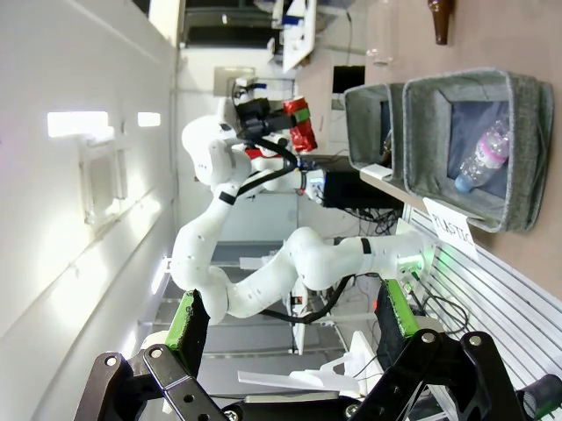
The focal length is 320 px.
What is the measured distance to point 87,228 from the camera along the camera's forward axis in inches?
97.31

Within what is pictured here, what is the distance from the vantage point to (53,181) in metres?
1.921

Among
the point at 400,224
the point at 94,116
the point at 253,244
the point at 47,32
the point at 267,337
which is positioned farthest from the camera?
the point at 253,244

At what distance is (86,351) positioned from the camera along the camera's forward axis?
230.1 cm

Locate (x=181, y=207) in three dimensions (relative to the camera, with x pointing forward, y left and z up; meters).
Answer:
(5.903, 1.904, 0.181)

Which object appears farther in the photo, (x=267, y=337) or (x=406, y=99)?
(x=267, y=337)

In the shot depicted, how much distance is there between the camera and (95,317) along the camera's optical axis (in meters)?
2.557

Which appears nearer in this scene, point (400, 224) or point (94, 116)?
point (400, 224)

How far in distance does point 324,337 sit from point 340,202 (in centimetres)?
271.3

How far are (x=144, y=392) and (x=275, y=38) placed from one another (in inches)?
237.90

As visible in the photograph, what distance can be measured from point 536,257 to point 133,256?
13.160 feet

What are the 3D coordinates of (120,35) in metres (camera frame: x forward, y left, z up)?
(2.788, 1.752, 1.981)

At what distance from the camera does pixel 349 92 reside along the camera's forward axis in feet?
2.751

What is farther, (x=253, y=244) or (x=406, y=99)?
(x=253, y=244)

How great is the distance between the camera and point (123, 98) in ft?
10.285

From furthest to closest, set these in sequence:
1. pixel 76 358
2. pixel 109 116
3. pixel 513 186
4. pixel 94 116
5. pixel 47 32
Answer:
1. pixel 109 116
2. pixel 94 116
3. pixel 76 358
4. pixel 47 32
5. pixel 513 186

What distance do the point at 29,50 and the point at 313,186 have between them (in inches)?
84.37

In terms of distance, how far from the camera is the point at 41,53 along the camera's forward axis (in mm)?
1546

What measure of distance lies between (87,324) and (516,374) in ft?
9.830

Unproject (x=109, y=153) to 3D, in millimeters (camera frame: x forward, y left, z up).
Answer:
(2906, 1755, 643)

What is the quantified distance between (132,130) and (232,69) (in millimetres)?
2618

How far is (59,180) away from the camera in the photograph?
200.6 centimetres

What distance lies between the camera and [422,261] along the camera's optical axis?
88.3 cm
